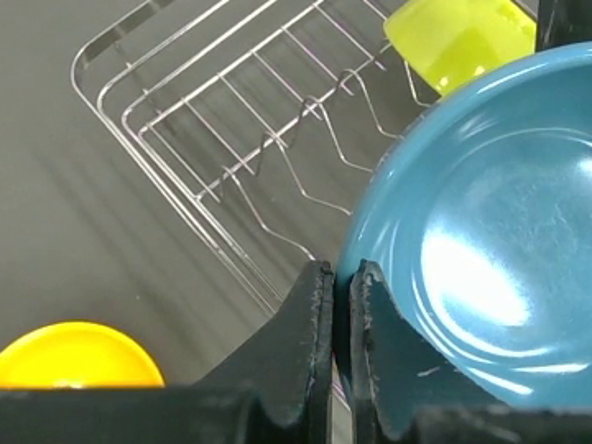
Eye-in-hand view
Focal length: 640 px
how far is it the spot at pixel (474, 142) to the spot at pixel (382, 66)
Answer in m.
About 0.333 m.
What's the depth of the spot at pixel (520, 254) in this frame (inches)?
The camera is 6.6 in from the spot at pixel (520, 254).
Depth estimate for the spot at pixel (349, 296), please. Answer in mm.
It's 124 mm away.
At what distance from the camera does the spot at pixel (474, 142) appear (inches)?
The depth is 6.0 in.
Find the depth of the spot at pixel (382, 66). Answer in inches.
Depth: 18.6 in.
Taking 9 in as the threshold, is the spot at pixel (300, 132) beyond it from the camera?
yes
